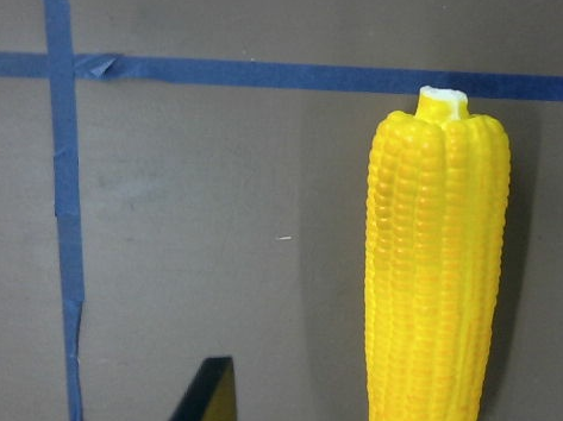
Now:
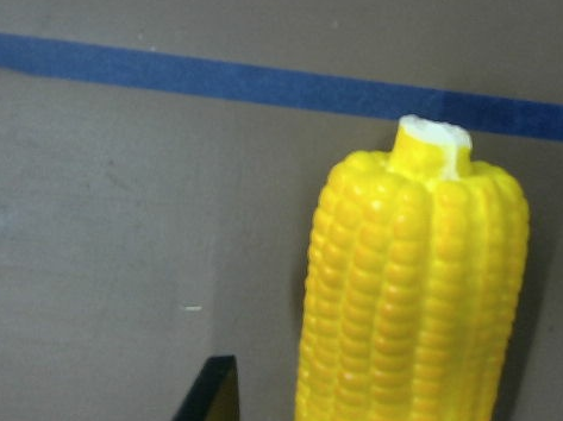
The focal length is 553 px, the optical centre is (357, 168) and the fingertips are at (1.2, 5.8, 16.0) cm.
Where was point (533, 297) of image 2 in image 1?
[524, 214]
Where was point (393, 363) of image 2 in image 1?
[429, 236]
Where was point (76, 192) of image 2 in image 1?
[203, 160]
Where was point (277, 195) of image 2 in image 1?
[339, 152]
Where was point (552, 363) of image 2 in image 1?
[543, 261]
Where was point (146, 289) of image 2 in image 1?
[253, 227]
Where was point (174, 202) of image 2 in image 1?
[270, 163]
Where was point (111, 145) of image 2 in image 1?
[226, 127]
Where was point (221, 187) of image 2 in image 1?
[301, 150]
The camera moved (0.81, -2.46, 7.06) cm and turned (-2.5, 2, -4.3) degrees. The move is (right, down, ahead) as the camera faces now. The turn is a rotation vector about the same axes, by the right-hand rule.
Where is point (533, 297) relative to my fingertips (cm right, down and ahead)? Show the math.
Same point in image 1: (524, 214)
Lens distortion: small
Without the rotation = (524, 214) rotated by (2.5, -2, 4.3) degrees = (500, 201)
Shift in y = 201 − 297 = -96 px
Pixels from centre = 201 − 168 = 33 px
Depth = (focal length × move down − pixels from centre × move ahead) / shift = (553 × (-2.46) − 33 × 7.06) / (-96) = (-1360.38 − 232.98) / (-96) = -1593.36 / (-96) = 16.6 cm
Right of the camera = (x − centre x) × depth / focal length = (533 − 357) × 16.6 / 553 = 5.3 cm
Down from the camera = (y − centre y) × depth / focal length = (297 − 168) × 16.6 / 553 = 3.9 cm
Offset = (right, down, depth) − fingertips = (5.3, 3.9, 16.6) − (1.2, 5.8, 16.0) = (4.1, -1.9, 0.6) cm
Between the fingers? maybe
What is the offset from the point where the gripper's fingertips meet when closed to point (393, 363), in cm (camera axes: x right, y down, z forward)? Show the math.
Same point in image 1: (429, 236)
Lens distortion: small
Without the rotation = (429, 236) rotated by (2.5, -2, 4.3) degrees = (405, 216)
Shift in y = 216 − 363 = -147 px
Pixels from centre = 216 − 168 = 48 px
Depth = (focal length × move down − pixels from centre × move ahead) / shift = (553 × (-2.46) − 48 × 7.06) / (-147) = (-1360.38 − 338.88) / (-147) = -1699.26 / (-147) = 11.6 cm
Right of the camera = (x − centre x) × depth / focal length = (393 − 357) × 11.6 / 553 = 0.8 cm
Down from the camera = (y − centre y) × depth / focal length = (363 − 168) × 11.6 / 553 = 4.1 cm
Offset = (right, down, depth) − fingertips = (0.8, 4.1, 11.6) − (1.2, 5.8, 16.0) = (-0.4, -1.7, -4.4) cm
Between the fingers? no
